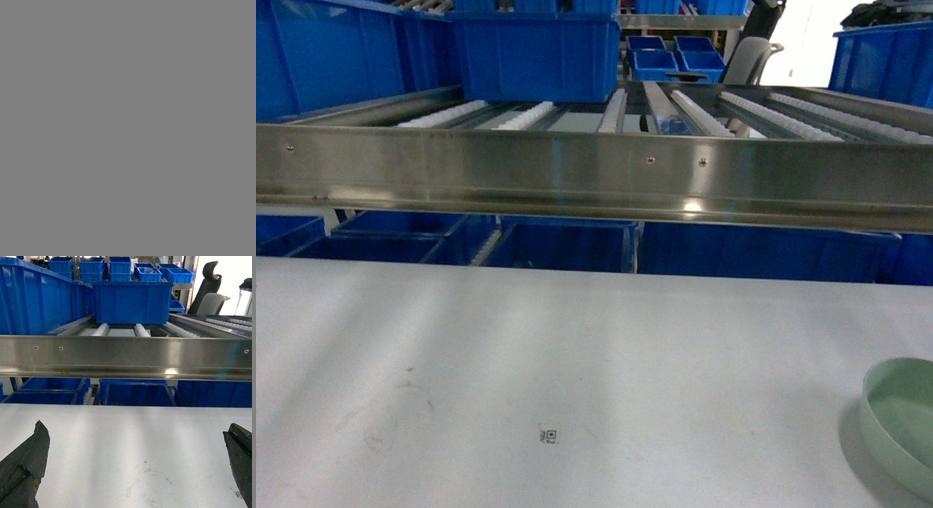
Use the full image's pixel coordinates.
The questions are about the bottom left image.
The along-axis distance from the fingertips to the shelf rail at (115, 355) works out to 14.9 inches.
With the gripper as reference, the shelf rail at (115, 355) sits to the left.
